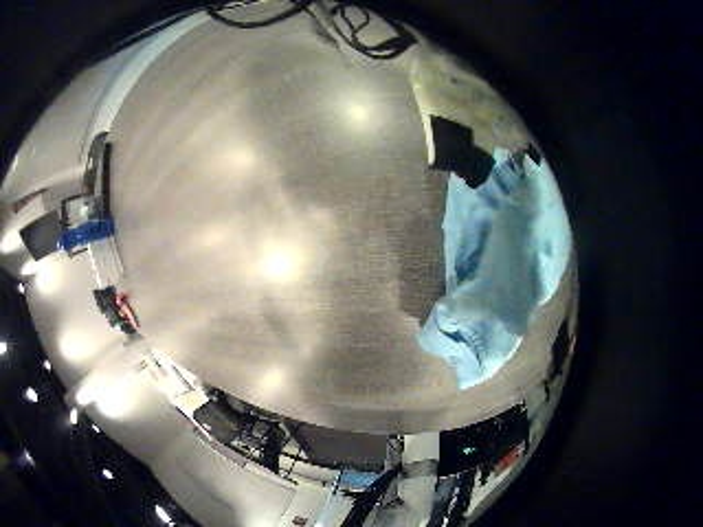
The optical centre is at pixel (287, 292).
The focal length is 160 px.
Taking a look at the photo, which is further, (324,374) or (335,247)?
(324,374)

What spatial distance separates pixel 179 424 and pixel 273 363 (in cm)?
485.7

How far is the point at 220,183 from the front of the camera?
0.162 metres

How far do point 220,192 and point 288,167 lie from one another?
88mm

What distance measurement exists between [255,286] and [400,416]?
0.298 m

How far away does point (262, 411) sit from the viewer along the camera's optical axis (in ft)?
3.845

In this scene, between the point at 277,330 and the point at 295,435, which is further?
the point at 295,435

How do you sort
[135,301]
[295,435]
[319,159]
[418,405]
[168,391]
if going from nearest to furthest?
[319,159] < [418,405] < [135,301] < [168,391] < [295,435]

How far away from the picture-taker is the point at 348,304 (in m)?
0.157

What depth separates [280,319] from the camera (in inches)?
8.02

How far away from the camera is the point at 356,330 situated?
0.537ft

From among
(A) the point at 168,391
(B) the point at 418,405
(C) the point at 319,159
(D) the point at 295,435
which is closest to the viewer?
(C) the point at 319,159

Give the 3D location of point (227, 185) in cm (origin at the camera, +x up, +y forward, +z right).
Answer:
(12.1, 16.0, -6.6)

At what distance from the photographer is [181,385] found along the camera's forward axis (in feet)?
5.682

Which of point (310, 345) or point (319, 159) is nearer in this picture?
point (319, 159)

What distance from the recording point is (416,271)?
116 millimetres

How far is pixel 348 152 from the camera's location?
0.336 feet

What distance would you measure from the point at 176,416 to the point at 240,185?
4.974 metres

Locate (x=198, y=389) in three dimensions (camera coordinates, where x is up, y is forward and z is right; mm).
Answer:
(-813, 1143, -725)

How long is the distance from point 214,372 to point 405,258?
1.505ft

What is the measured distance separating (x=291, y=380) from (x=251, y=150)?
31.7 centimetres

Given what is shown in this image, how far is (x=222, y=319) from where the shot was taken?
0.260 meters

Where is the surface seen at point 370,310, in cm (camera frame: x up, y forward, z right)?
(-1.8, 14.9, 8.2)
